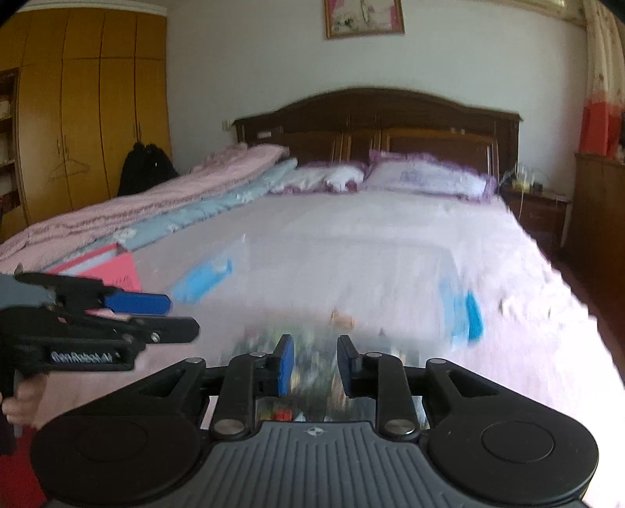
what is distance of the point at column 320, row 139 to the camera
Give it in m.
1.83 m
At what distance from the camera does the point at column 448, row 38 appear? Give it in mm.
1277 mm
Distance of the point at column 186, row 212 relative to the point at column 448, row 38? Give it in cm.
190 cm
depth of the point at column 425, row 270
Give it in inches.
23 in
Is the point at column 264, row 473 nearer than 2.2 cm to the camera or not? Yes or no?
No
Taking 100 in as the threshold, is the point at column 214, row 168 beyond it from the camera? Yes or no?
No
